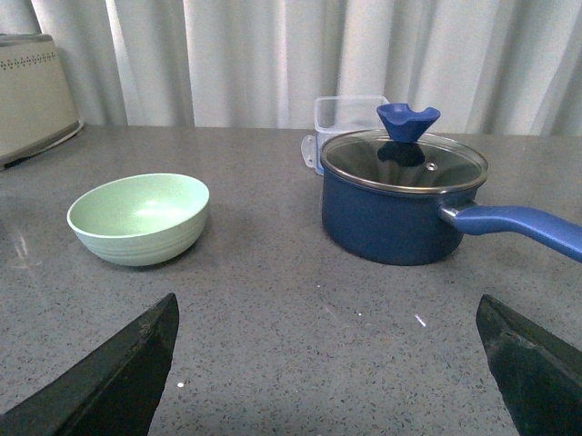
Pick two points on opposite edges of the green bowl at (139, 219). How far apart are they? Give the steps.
Real span ≈ 11.7 cm
Edges: (76, 233), (207, 207)
Apparent span = √((207 - 76)² + (233 - 207)²) = 134 px
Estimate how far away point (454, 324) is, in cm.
29.9
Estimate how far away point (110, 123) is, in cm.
82.3
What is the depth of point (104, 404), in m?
0.067
